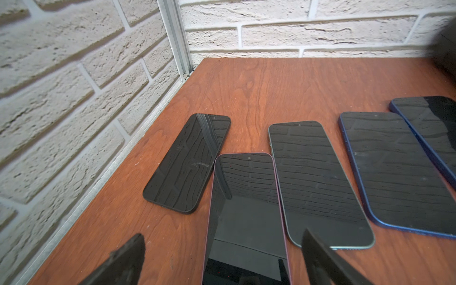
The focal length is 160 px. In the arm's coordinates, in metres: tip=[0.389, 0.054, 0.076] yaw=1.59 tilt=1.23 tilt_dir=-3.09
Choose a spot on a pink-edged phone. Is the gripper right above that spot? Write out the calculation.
Pink-edged phone: pixel (246, 210)
Spot straight below the gripper: (233, 260)
Error right in the picture ≈ 0.016 m
Error up in the picture ≈ 0.040 m
Picture right, in the arm's axes = (cos(yaw), sin(yaw)) = (cos(1.59), sin(1.59)) = (-0.019, 1.000)
Picture up, in the arm's axes = (-sin(yaw), cos(yaw)) = (-1.000, -0.019)
Move = error right · picture right + error up · picture up = 0.016 · (-0.019, 1.000) + 0.040 · (-1.000, -0.019) = (-0.040, 0.015) m
New position = tip + move = (0.389, 0.054) + (-0.040, 0.015) = (0.349, 0.069) m
Length of the move = √((-0.040)² + 0.015²) = 0.043 m
Lined up (within 0.02 m)? 0.043 ≥ 0.02, so no
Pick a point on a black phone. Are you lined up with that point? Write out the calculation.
Black phone: pixel (187, 163)
Spot straight below the gripper: (233, 260)
Error right in the picture ≈ -0.057 m
Error up in the picture ≈ 0.105 m
Picture right, in the arm's axes = (cos(yaw), sin(yaw)) = (cos(1.59), sin(1.59)) = (-0.019, 1.000)
Picture up, in the arm's axes = (-sin(yaw), cos(yaw)) = (-1.000, -0.019)
Move = error right · picture right + error up · picture up = -0.057 · (-0.019, 1.000) + 0.105 · (-1.000, -0.019) = (-0.104, -0.059) m
New position = tip + move = (0.389, 0.054) + (-0.104, -0.059) = (0.285, -0.005) m
Length of the move = √((-0.104)² + (-0.059)²) = 0.120 m
Lined up (within 0.02 m)? 0.120 ≥ 0.02, so no
